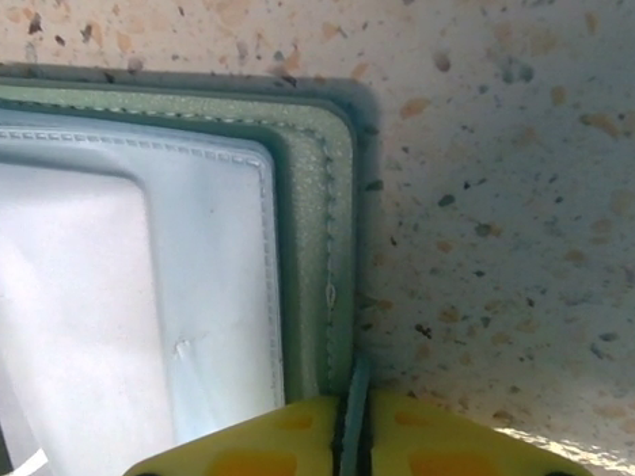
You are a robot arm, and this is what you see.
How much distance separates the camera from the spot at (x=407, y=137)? 69 mm.
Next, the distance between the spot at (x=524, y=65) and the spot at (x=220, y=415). 77 mm.
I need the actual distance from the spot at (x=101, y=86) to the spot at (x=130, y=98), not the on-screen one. 6 mm.
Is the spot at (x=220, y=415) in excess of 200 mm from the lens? Nope.
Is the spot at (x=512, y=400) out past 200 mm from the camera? Nope.
